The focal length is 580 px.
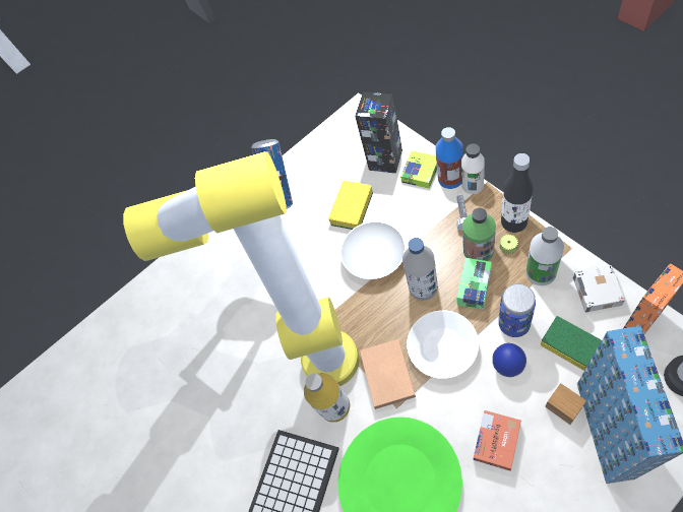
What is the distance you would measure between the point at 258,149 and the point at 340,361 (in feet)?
1.47

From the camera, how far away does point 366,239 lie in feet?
4.42

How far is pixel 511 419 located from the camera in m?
1.08

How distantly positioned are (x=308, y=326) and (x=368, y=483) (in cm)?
34.1

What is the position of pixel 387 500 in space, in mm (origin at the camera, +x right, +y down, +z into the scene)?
(87, 457, 1077)

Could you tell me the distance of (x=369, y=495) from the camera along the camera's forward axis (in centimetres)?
108.8

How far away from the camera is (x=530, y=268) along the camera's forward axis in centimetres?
118.6

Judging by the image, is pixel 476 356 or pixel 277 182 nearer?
pixel 277 182

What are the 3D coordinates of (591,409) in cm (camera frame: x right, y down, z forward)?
(45.8, 28.3, 103.1)

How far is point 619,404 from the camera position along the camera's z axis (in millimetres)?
856

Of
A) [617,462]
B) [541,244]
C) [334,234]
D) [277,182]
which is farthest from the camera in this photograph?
[334,234]

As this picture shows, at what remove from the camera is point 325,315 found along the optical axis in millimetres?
1021

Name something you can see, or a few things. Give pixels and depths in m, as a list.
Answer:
- box [497, 440]: 1.063 m
- bottle [449, 158]: 1.279 m

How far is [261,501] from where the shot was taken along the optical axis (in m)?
1.11

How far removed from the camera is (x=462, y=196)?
1335 millimetres

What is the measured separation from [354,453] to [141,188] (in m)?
1.93

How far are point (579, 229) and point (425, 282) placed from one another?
48.50 inches
